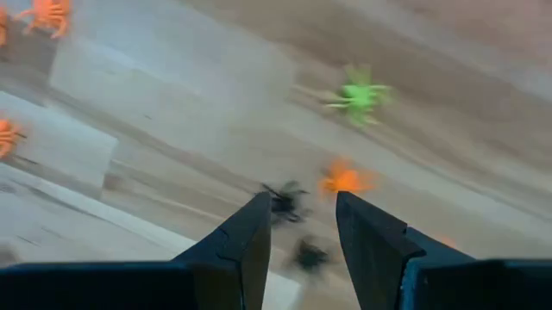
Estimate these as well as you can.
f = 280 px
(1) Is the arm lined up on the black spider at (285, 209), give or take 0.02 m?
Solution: nope
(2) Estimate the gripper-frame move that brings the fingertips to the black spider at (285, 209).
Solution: left: 0.009 m; down: 0.038 m; forward: 0.058 m
